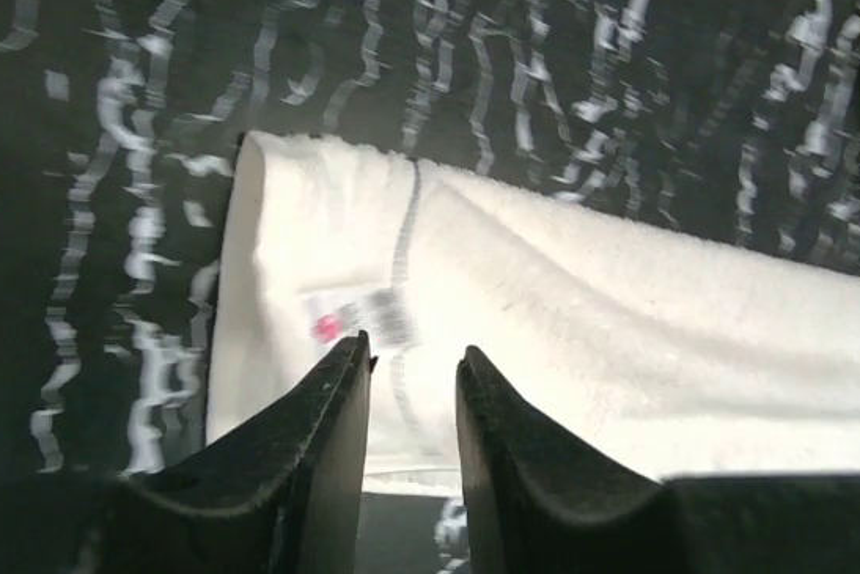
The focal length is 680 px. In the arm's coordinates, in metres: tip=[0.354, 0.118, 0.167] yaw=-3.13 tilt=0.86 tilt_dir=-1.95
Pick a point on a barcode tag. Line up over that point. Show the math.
Barcode tag: at (359, 309)
Where the gripper would land: (280, 284)
Gap right in the image ≈ 0.034 m
Gap up in the image ≈ -0.012 m
Image right, in the arm's axes = (cos(yaw), sin(yaw)) = (cos(-3.13), sin(-3.13)) = (-1.000, -0.012)
Image up, in the arm's axes = (-sin(yaw), cos(yaw)) = (0.012, -1.000)
Move = gap right × image right + gap up × image up = 0.034 × (-1.000, -0.012) + (-0.012) × (0.012, -1.000) = (-0.034, 0.012) m
Goal = tip + move = (0.354, 0.118) + (-0.034, 0.012) = (0.320, 0.130) m
Distance to move = √((-0.034)² + 0.012²) = 0.036 m
Lined up to begin with (within 0.02 m)? 0.036 ≥ 0.02, so no
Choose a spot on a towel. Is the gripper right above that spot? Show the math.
Towel: at (720, 357)
Where the gripper would land: (280, 284)
Gap right in the image ≈ 0.241 m
Gap up in the image ≈ -0.053 m
Image right, in the arm's axes = (cos(yaw), sin(yaw)) = (cos(-3.13), sin(-3.13)) = (-1.000, -0.012)
Image up, in the arm's axes = (-sin(yaw), cos(yaw)) = (0.012, -1.000)
Move = gap right × image right + gap up × image up = 0.241 × (-1.000, -0.012) + (-0.053) × (0.012, -1.000) = (-0.242, 0.050) m
Goal = tip + move = (0.354, 0.118) + (-0.242, 0.050) = (0.112, 0.168) m
Distance to move = √((-0.242)² + 0.050²) = 0.247 m
Lined up (within 0.02 m)? 0.247 ≥ 0.02, so no
